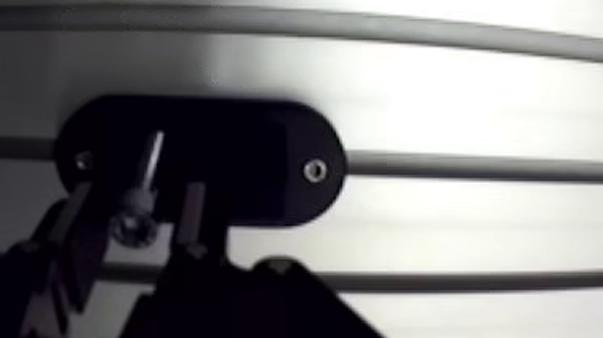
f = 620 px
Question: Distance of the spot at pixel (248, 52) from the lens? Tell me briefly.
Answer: The z-distance from the camera to the spot at pixel (248, 52) is 21.2 centimeters.

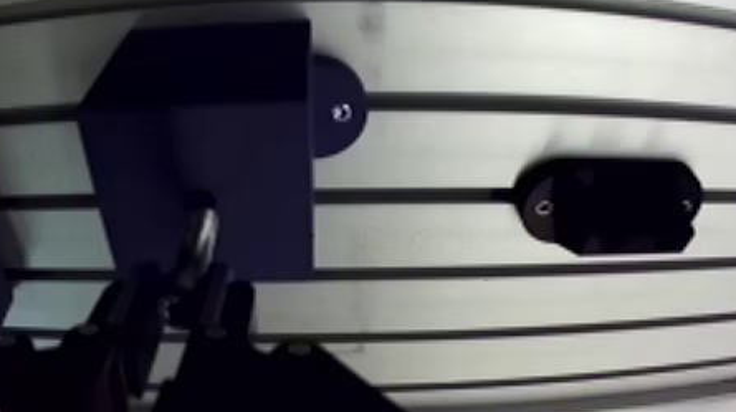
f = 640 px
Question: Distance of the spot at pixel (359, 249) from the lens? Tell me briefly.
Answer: The z-distance from the camera to the spot at pixel (359, 249) is 31.8 centimeters.

